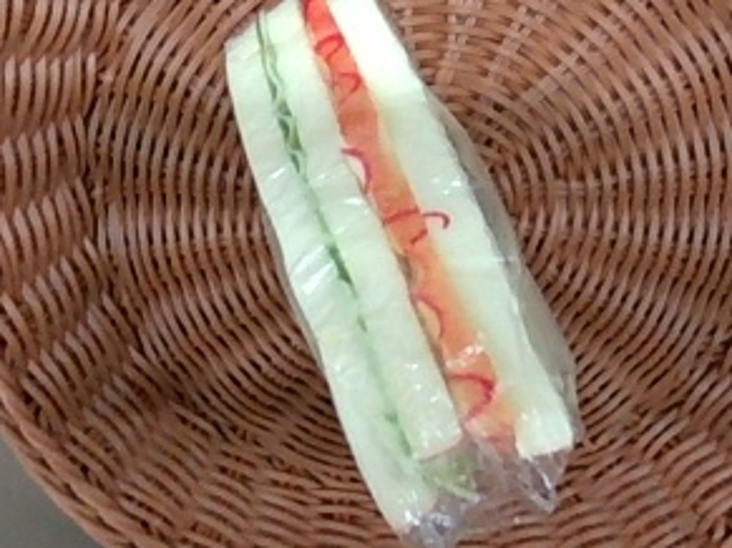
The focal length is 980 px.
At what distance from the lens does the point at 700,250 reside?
0.310 meters

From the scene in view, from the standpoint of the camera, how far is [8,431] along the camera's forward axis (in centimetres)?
29.9

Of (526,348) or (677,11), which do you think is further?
(677,11)

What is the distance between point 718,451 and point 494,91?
136mm

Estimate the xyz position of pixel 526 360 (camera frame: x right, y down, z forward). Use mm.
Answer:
(36, 19, 215)

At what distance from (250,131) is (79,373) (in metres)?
0.108

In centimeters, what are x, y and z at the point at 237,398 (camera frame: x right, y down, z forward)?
(-4.4, 4.3, 33.6)

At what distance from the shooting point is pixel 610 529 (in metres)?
0.322

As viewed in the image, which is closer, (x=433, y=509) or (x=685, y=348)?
(x=433, y=509)

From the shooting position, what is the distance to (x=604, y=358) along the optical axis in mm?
324

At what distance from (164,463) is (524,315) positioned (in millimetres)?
154

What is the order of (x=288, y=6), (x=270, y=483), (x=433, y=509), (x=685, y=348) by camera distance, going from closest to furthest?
1. (x=433, y=509)
2. (x=288, y=6)
3. (x=685, y=348)
4. (x=270, y=483)

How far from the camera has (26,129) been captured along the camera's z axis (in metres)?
0.291

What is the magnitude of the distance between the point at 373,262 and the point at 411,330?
2.0cm

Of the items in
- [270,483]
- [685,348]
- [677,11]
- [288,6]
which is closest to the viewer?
[288,6]

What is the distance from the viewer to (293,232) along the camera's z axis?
0.809 ft

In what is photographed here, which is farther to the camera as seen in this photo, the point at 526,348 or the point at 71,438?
the point at 71,438

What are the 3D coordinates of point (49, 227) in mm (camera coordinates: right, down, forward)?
(-99, -14, 305)

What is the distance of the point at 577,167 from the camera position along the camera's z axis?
0.998 feet

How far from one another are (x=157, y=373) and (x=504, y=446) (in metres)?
0.162

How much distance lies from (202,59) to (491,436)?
6.10 inches

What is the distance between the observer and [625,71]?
0.294 m

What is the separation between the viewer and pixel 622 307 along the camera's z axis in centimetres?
31.8
